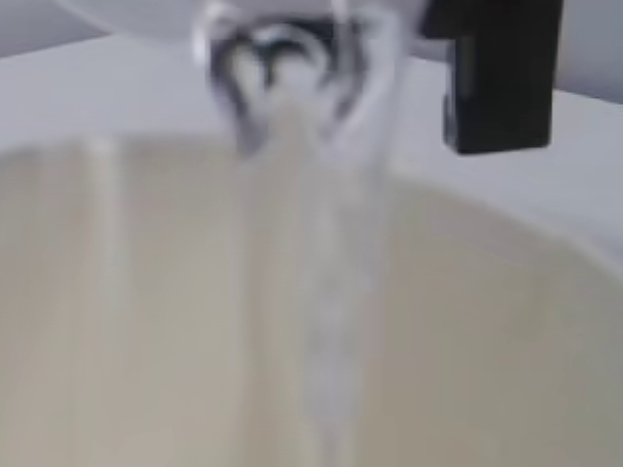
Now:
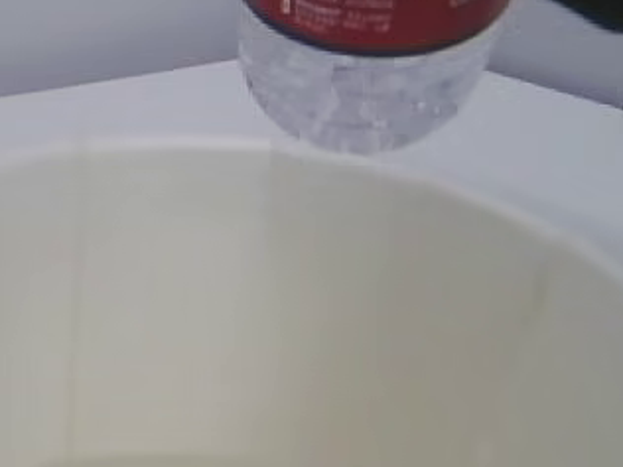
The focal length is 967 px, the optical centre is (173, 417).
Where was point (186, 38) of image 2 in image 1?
[29, 21]
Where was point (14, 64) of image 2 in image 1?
out of view
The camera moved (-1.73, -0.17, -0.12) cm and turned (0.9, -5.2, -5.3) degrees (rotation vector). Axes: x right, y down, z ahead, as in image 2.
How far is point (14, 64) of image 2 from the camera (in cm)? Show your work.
Same point in image 1: out of view, so can't triangulate
Depth ≈ 46.1 cm
